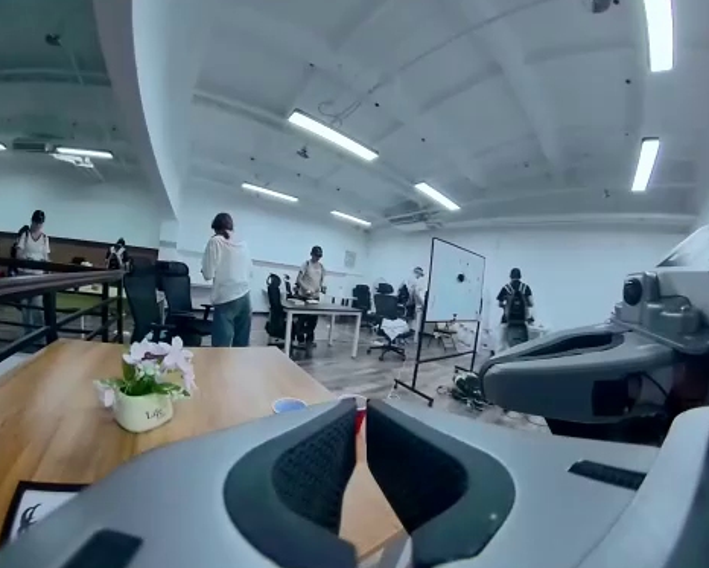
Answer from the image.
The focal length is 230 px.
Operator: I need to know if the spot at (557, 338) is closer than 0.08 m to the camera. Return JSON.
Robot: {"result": false}
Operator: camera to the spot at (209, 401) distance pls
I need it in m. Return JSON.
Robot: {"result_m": 0.51}
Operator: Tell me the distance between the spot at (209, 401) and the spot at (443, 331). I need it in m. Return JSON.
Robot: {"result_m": 4.79}
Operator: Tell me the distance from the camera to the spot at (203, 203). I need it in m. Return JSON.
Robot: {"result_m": 4.73}
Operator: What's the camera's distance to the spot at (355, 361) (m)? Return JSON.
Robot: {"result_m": 3.33}
